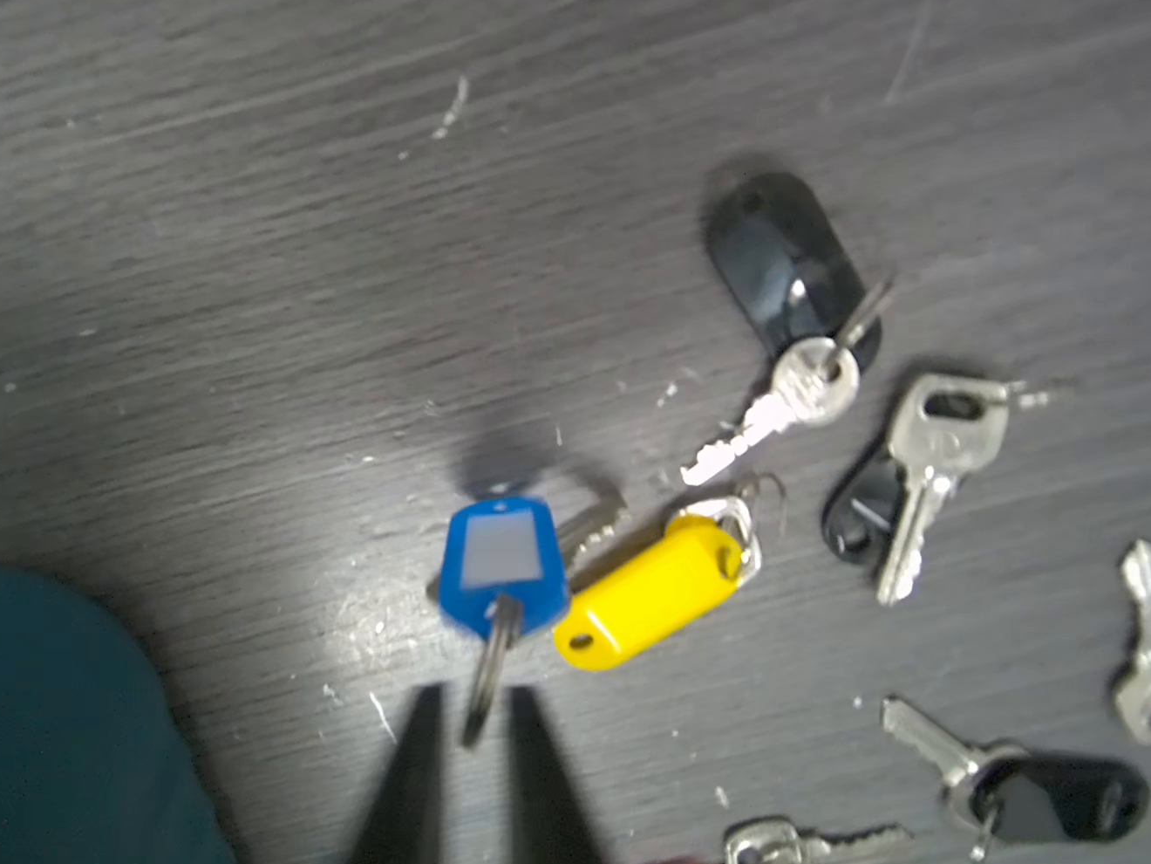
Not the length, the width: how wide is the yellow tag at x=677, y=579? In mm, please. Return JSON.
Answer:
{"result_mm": 19}
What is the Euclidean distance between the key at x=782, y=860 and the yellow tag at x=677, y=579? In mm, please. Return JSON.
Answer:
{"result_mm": 94}
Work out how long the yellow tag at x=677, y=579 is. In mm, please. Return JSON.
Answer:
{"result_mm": 47}
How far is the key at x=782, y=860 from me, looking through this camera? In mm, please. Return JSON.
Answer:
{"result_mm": 160}
